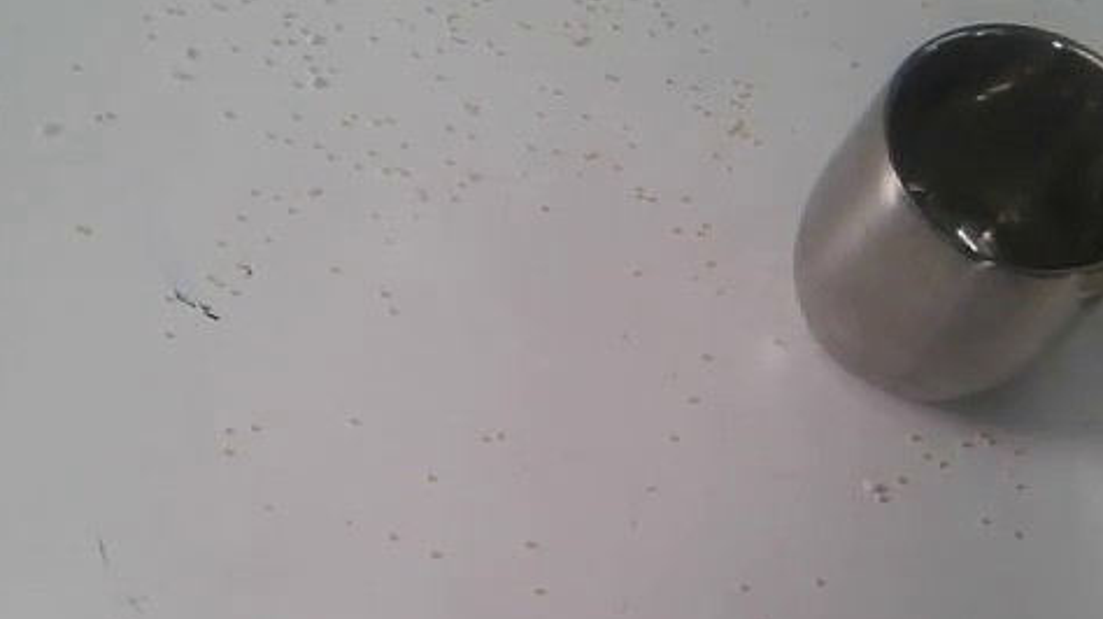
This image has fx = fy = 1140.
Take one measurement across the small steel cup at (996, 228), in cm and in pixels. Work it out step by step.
Actual span ~ 6.5 cm
Edge pixels: (856, 124), (1093, 301)
Span in the image = sqrt((1093 - 856)**2 + (301 - 124)**2) = 296 px
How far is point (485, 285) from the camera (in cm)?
31.2
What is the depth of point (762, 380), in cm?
30.9
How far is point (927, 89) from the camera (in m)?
0.268
